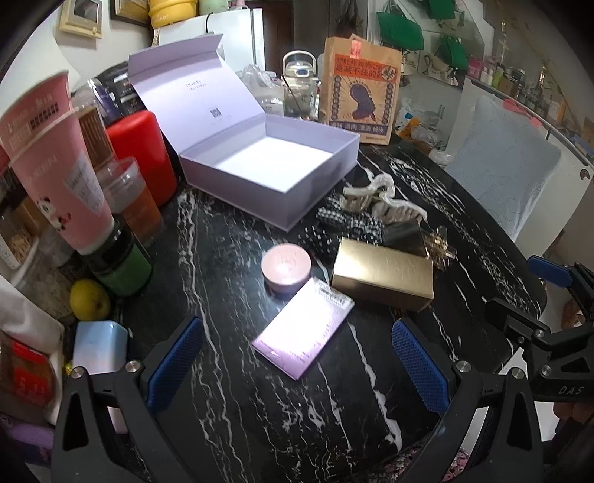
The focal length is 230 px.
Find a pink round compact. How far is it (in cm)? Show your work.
Position in the image: (285, 263)
Edges: (262, 271), (311, 266)
Span in the image = √((311 − 262)² + (271 − 266)²) = 49 px
Physical span ≈ 4.8 cm
Distance from the camera = focal length × physical span / span in the image = 230 × 4.8 / 49 = 22.5 cm
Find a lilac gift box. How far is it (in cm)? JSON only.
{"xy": [273, 167], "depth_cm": 37.8}
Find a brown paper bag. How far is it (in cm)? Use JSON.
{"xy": [362, 73], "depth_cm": 33.0}
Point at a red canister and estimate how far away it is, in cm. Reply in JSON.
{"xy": [134, 135], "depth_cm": 22.4}
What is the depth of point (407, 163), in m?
0.409
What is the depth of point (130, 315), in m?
0.206
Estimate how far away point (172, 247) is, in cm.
27.0
